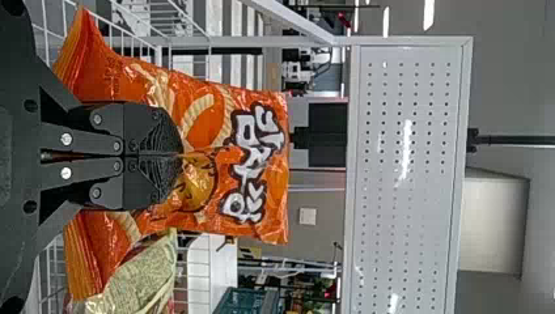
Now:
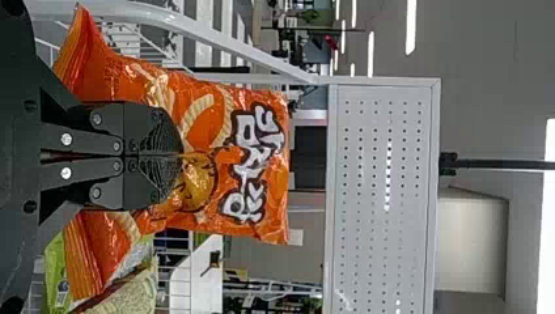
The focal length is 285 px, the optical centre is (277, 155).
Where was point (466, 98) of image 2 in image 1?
[487, 74]
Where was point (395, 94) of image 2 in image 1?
[422, 55]
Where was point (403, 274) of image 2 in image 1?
[426, 243]
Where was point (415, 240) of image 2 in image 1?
[440, 208]
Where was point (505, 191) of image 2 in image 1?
[526, 170]
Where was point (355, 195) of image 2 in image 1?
[377, 162]
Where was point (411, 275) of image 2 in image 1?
[435, 244]
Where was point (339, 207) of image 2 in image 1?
[360, 175]
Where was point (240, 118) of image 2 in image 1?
moved
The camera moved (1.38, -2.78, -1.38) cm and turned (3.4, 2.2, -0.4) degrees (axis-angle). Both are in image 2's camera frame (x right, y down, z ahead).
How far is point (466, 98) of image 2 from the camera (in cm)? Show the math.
In image 1: (487, 74)
Lens distortion: small
Without the rotation = (487, 74) rotated by (-3.4, -2.2, 0.4) degrees = (468, 95)
Shift in y = 95 - 98 = -3 px, too small to triangulate
Estimated depth ~ 256.0 cm
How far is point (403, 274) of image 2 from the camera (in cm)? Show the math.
In image 1: (426, 243)
Lens distortion: small
Without the rotation = (426, 243) rotated by (-3.4, -2.2, 0.4) degrees = (415, 261)
Shift in y = 261 - 274 = -13 px
Pixels from centre = 261 - 155 = 106 px
Depth = (focal length * move down - pixels from centre * move ahead) / shift = (285 * (-2.78) - 106 * (-1.38)) / (-13) = (-792.3 - (-146.28)) / (-13) = -646.02 / (-13) = 49.7 cm
